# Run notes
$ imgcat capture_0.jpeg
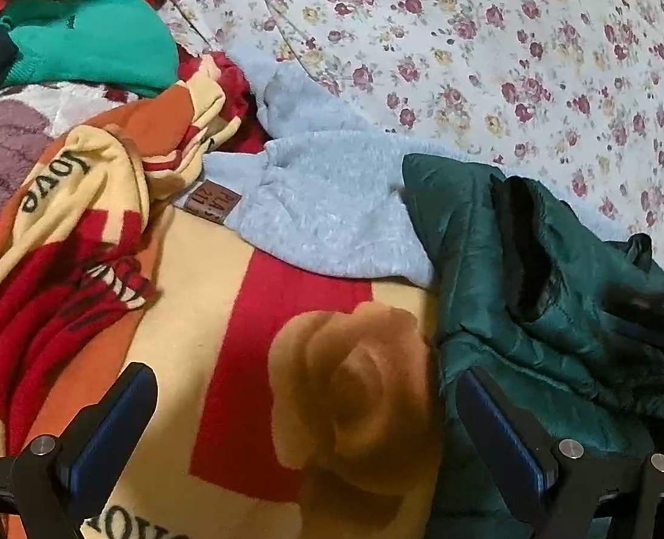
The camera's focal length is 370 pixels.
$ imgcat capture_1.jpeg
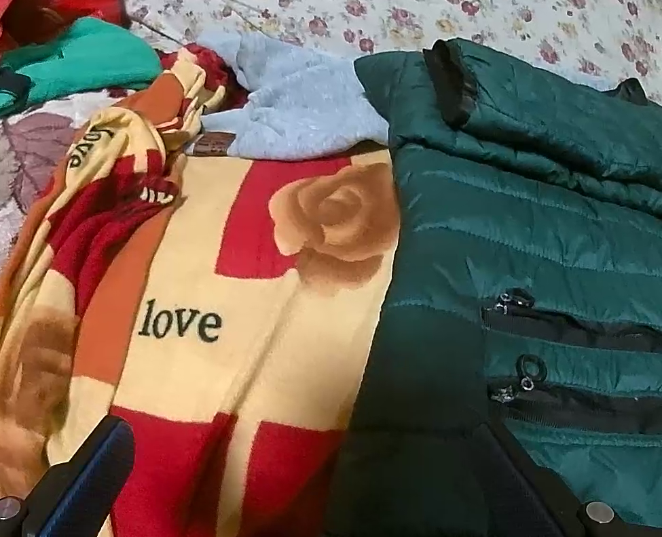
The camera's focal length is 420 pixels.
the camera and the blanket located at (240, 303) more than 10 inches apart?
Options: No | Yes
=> No
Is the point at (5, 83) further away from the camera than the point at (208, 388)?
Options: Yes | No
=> Yes
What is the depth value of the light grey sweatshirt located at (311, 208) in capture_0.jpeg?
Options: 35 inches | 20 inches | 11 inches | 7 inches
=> 11 inches
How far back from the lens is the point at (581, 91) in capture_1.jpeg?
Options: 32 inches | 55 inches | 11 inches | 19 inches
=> 11 inches
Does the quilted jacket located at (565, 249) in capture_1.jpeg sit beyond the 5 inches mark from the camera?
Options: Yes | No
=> Yes
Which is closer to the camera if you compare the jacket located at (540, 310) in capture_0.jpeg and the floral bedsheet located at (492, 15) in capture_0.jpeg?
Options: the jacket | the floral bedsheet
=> the jacket
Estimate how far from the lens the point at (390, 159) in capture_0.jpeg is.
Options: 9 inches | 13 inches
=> 13 inches
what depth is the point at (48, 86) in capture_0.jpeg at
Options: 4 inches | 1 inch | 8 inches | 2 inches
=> 8 inches
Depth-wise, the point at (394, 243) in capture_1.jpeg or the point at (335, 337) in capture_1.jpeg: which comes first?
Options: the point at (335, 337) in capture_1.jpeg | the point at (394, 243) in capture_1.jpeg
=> the point at (335, 337) in capture_1.jpeg
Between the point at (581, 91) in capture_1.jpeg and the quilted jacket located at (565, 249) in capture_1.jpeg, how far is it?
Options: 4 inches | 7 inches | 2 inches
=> 7 inches
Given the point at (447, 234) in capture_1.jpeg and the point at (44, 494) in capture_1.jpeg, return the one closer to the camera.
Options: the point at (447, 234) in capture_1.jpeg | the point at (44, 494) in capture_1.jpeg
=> the point at (44, 494) in capture_1.jpeg
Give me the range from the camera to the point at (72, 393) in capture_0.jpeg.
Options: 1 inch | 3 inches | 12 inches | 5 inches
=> 5 inches
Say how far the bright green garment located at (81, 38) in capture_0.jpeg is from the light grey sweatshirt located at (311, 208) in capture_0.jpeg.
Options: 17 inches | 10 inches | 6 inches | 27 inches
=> 10 inches
